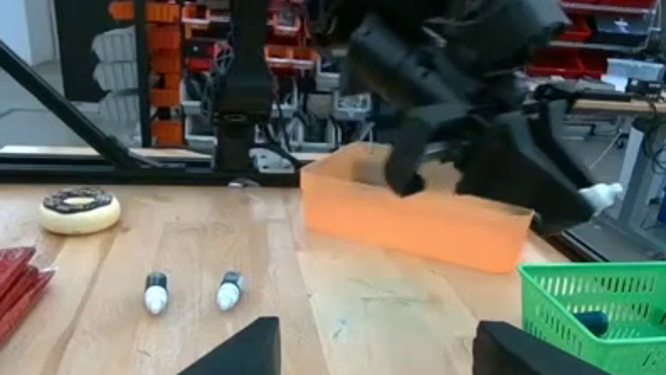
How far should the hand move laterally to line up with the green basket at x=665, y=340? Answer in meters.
0.218 to the right
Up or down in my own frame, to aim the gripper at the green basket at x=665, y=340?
down
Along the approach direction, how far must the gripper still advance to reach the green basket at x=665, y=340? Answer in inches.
8.7
